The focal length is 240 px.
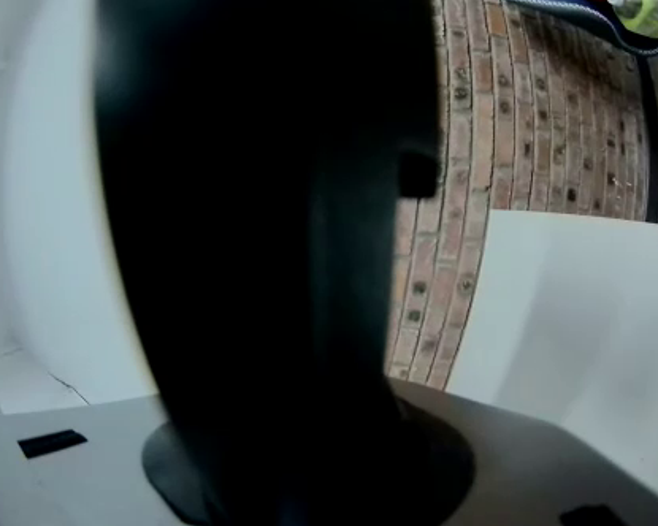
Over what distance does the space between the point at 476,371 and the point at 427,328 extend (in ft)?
0.67

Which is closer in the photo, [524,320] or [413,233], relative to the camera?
[524,320]

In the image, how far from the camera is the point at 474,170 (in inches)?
25.50

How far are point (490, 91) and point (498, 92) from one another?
27mm

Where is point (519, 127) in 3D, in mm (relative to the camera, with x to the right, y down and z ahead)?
(594, -408, 590)

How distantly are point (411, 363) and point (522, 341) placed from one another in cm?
41.3

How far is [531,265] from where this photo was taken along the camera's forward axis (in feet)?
1.51

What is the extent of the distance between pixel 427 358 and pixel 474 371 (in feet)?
0.61

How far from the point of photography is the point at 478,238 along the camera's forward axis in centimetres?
68.5

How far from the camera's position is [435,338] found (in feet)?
2.53

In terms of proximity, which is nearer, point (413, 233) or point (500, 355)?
point (500, 355)

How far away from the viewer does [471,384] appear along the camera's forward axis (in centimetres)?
62.7

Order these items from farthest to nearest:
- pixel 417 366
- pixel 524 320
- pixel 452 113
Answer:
pixel 417 366 → pixel 452 113 → pixel 524 320

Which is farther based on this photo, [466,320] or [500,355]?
[466,320]

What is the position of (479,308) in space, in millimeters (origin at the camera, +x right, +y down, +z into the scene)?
(445, 134, 660)

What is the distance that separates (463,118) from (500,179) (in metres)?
0.21

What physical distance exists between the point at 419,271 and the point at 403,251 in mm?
82

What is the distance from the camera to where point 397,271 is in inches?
29.72

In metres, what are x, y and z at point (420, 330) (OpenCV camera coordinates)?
(0.306, 0.223, 0.776)

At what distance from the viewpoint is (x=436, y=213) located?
696 millimetres

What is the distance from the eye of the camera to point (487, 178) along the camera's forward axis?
0.65 m

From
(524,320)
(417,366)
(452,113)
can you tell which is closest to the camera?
(524,320)

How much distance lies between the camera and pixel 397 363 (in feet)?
2.67
